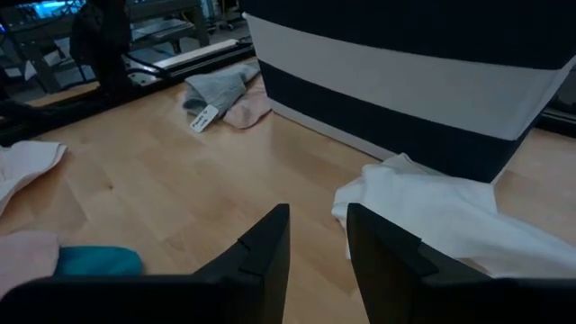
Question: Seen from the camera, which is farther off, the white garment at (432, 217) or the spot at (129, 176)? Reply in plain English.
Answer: In this photo, of the white garment at (432, 217) and the spot at (129, 176), the more distant one is the spot at (129, 176).

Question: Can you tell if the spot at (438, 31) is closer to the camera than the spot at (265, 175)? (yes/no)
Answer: yes

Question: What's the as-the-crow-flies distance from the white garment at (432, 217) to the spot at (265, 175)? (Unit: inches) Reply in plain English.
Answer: In the real scene, the white garment at (432, 217) and the spot at (265, 175) are separated by 8.0 in, point to point.

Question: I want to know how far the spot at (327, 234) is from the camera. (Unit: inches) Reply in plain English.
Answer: The camera is separated from the spot at (327, 234) by 12.0 in.

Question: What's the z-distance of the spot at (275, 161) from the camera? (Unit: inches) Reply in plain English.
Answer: The z-distance from the camera to the spot at (275, 161) is 15.9 in.

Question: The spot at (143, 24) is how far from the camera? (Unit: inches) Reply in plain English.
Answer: The spot at (143, 24) sits 95.9 in from the camera.

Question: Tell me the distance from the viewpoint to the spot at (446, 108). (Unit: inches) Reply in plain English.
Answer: Seen from the camera, the spot at (446, 108) lies at a depth of 10.5 in.

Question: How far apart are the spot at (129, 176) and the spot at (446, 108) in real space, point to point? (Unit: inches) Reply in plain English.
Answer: In the real scene, the spot at (129, 176) and the spot at (446, 108) are separated by 15.6 in, point to point.

